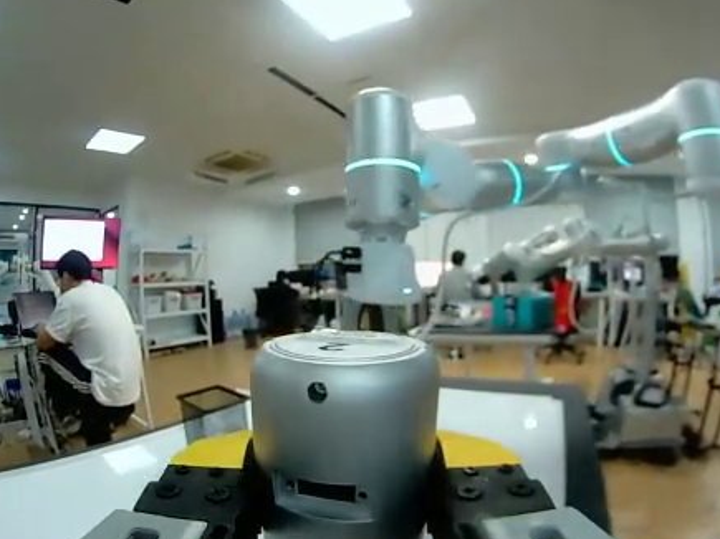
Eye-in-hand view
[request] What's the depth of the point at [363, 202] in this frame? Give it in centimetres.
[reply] 42.0
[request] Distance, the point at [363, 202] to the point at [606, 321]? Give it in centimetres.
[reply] 477.7
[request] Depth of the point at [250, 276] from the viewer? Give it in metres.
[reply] 5.836
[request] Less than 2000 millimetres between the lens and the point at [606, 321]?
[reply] no
